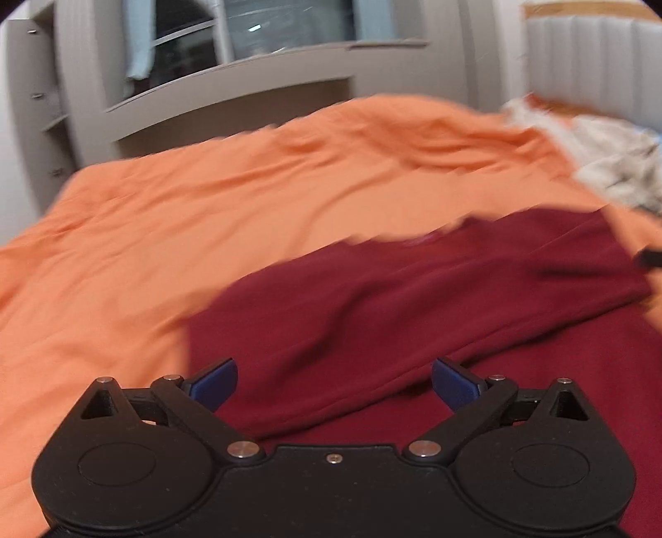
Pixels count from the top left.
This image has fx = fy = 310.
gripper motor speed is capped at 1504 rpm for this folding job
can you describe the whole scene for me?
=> a black two-fingered gripper is in front of a bed in a bedroom. a piece of dark red clothing is laid out on the bedding, and there's a window with light blue curtains behind. a pale padded headboard and some crumpled cream fabric are at the upper right.
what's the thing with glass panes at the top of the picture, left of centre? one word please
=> window
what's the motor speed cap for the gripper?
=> 1504 rpm
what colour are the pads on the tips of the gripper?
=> the pads on the gripper tips are dark blue.
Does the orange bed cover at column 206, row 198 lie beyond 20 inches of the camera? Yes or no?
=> Yes.
